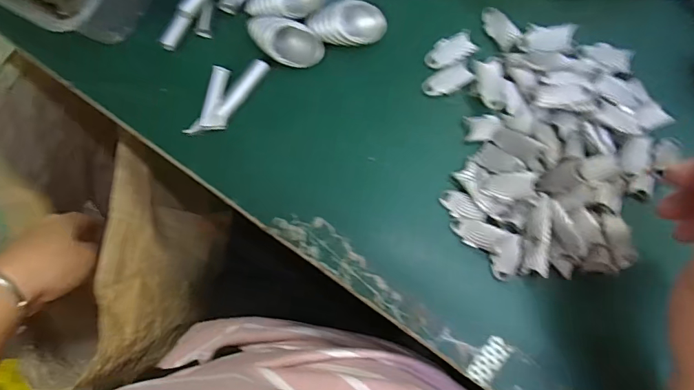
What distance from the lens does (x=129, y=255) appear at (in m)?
0.376

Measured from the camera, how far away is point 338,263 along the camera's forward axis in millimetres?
265

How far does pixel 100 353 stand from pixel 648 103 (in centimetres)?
41.8

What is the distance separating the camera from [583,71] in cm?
27.3

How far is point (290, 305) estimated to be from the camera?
0.448 meters

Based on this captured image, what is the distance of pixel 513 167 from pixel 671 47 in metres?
0.137

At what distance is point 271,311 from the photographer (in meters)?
0.446

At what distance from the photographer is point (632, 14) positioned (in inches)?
11.78

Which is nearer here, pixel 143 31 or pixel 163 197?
pixel 143 31

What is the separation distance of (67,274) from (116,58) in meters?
0.169

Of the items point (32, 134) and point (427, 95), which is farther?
point (32, 134)

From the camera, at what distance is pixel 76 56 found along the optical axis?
294 millimetres

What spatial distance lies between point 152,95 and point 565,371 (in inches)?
12.69

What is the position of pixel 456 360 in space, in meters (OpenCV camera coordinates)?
(0.063, 0.097, 0.255)

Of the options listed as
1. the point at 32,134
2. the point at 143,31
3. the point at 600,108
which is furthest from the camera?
the point at 32,134

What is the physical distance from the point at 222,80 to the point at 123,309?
0.738 ft

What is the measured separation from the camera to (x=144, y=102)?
311mm

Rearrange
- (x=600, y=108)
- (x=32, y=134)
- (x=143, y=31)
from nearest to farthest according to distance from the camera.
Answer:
(x=600, y=108) → (x=143, y=31) → (x=32, y=134)

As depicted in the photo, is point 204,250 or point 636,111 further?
point 204,250

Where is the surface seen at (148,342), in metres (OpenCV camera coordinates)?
(-0.191, 0.142, 0.403)

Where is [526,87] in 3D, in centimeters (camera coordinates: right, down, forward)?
(10.7, -6.4, 27.2)

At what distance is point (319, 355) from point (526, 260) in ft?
0.456

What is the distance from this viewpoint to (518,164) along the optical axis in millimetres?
256
